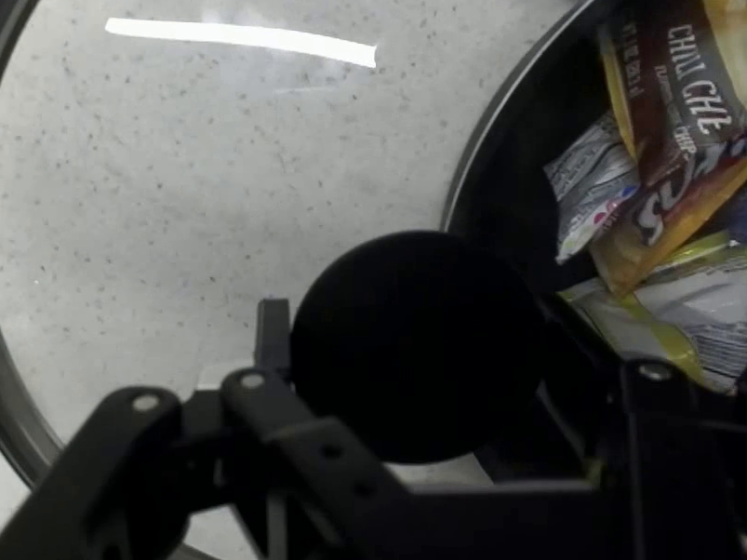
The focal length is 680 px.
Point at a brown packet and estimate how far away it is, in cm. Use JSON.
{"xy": [695, 45], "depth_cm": 24.1}
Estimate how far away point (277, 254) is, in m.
0.314
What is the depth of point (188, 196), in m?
0.306
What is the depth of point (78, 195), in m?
0.306
